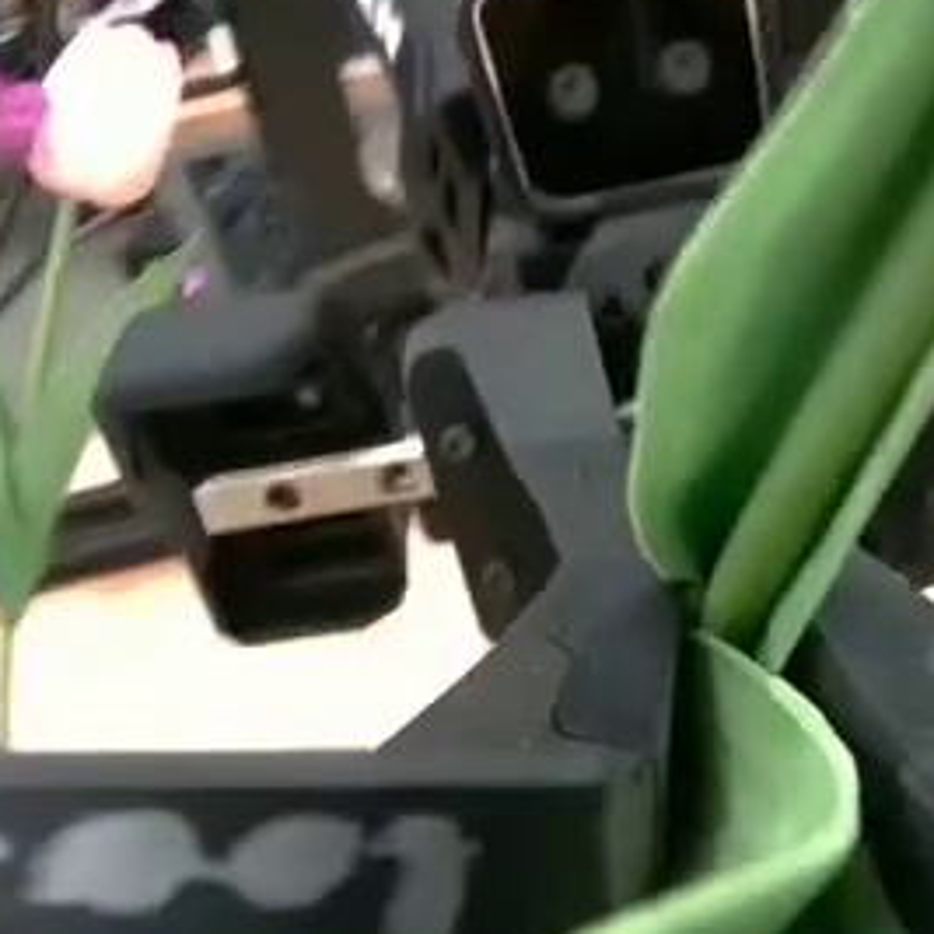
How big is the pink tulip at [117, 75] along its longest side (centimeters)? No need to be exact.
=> around 5 centimeters
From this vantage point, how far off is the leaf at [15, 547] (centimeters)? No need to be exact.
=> It's 30 centimeters away.
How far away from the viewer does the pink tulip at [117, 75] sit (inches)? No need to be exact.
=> Maybe 12 inches.
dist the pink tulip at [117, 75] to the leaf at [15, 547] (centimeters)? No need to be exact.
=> Roughly 13 centimeters.
